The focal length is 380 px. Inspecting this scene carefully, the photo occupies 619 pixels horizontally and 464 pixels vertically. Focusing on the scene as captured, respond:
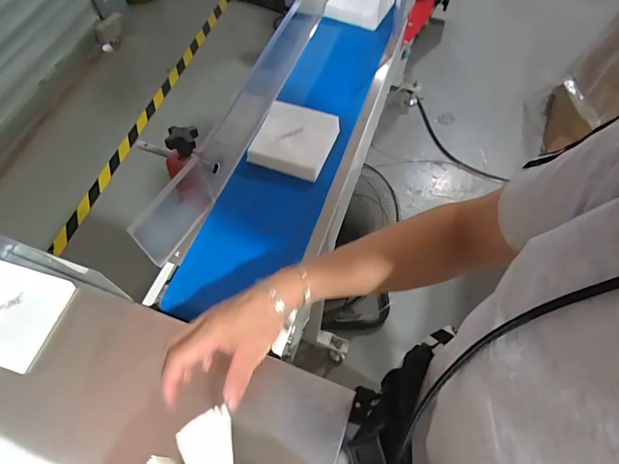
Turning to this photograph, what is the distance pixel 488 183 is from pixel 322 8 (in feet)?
3.604

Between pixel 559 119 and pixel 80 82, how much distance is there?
7.129 feet

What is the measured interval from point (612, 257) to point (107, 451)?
0.501 m

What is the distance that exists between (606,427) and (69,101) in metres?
2.220

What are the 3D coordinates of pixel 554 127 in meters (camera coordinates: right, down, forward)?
(1.004, -0.429, 1.573)

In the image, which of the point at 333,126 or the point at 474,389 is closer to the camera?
the point at 474,389

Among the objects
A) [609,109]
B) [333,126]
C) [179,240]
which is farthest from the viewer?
[609,109]

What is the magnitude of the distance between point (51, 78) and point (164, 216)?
1770 millimetres

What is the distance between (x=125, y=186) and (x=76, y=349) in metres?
1.289

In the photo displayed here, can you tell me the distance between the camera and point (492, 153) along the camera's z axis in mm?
1689

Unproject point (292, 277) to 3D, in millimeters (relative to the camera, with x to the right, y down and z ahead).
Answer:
(-17, 46, 386)

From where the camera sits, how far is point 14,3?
5.189ft

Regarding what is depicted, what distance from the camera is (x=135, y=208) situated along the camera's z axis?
166.2cm

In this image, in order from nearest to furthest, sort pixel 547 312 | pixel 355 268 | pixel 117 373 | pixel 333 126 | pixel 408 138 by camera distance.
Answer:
pixel 547 312
pixel 355 268
pixel 117 373
pixel 333 126
pixel 408 138

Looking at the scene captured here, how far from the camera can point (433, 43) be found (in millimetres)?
2012

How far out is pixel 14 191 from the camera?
1770mm

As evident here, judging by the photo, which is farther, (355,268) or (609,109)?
(609,109)

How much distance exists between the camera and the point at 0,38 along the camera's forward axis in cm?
158.3

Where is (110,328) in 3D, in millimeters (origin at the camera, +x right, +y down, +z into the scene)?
(-253, 123, 477)

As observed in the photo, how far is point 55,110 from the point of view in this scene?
1791 mm

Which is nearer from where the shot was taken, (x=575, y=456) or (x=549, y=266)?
(x=575, y=456)

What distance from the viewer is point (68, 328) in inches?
18.62

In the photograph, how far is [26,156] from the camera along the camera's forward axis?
1767 mm
